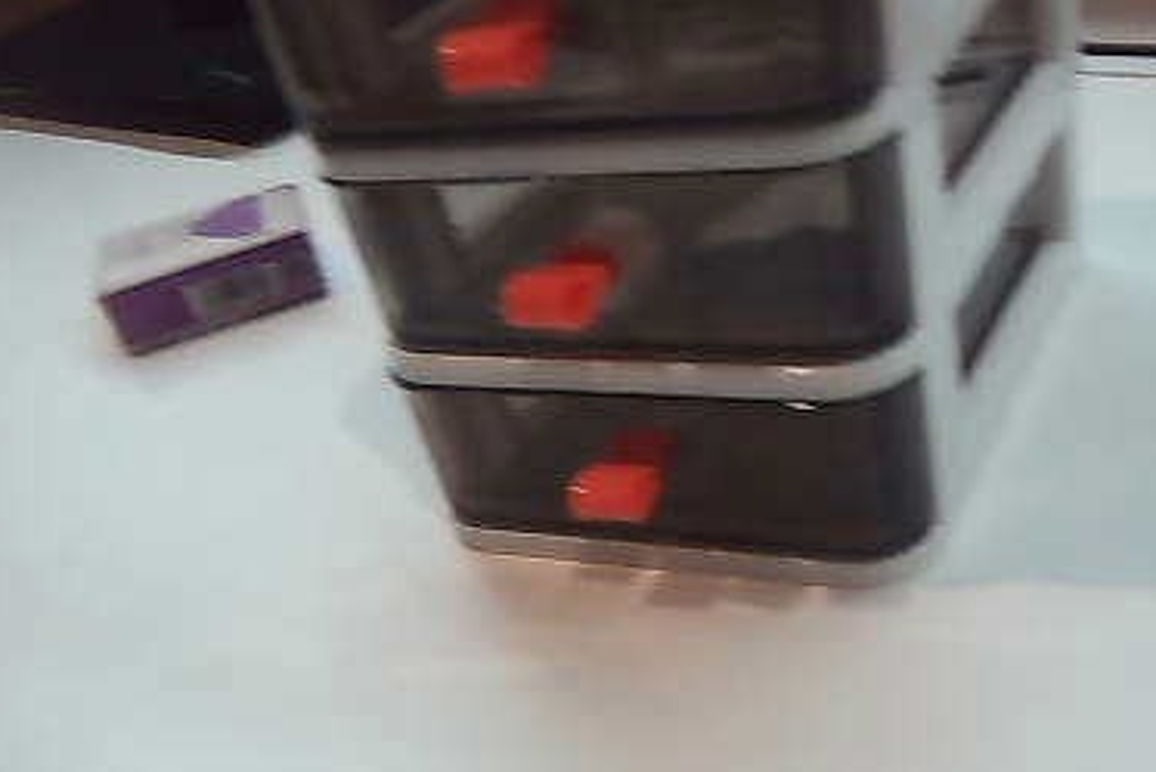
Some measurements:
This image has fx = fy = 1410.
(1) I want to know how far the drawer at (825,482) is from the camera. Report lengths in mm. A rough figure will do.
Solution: 302 millimetres
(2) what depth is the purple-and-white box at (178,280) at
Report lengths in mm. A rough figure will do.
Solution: 486 millimetres
